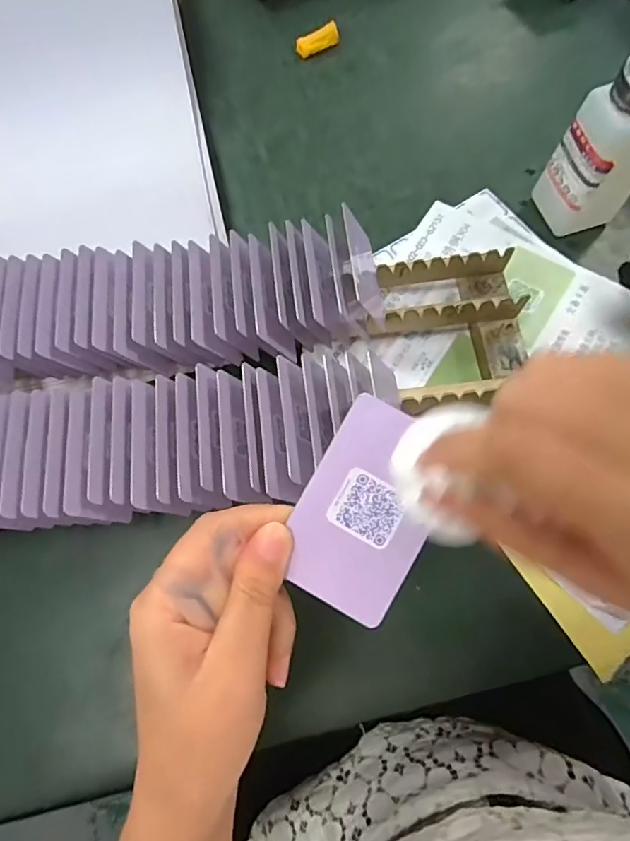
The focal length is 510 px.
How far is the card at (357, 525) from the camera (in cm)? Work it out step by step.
Opposite edges: (412, 418), (314, 596)
Real size ≈ 8.7 cm
Apparent size = √((412 - 314)² + (596 - 418)²) = 203 px
Distance = focal length · real size / apparent size = 510 · 8.7 / 203 = 21.9 cm
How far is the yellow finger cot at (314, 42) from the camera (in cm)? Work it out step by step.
Opposite edges: (295, 53), (338, 30)
Real size ≈ 5.2 cm
Apparent size = √((338 - 295)² + (53 - 30)²) = 49 px
Distance = focal length · real size / apparent size = 510 · 5.2 / 49 = 54.1 cm
